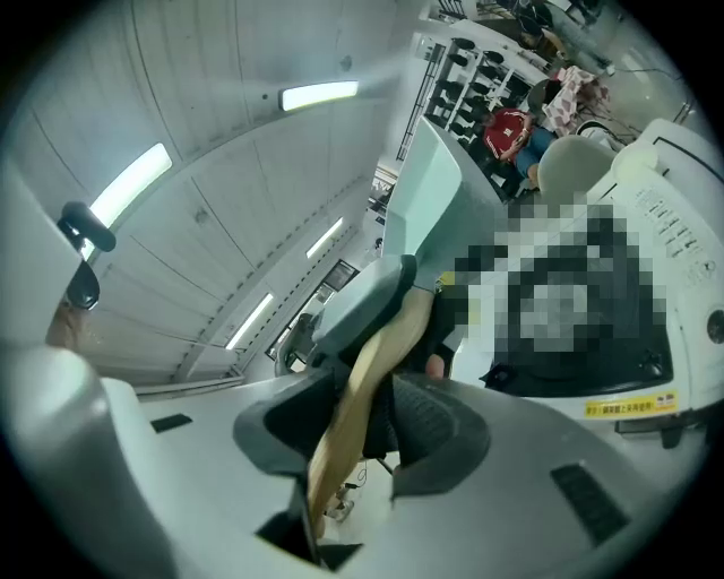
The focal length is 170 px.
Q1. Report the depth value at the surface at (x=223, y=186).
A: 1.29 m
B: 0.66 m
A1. A

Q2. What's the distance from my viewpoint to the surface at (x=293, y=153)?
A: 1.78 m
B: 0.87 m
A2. A

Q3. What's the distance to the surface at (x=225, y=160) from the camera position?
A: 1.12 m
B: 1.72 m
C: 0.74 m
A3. A

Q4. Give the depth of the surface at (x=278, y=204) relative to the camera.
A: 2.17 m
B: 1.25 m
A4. A

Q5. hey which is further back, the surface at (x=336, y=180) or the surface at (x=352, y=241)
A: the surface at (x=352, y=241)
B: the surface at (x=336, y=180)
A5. A

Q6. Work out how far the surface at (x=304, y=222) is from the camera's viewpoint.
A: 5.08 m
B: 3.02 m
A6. B

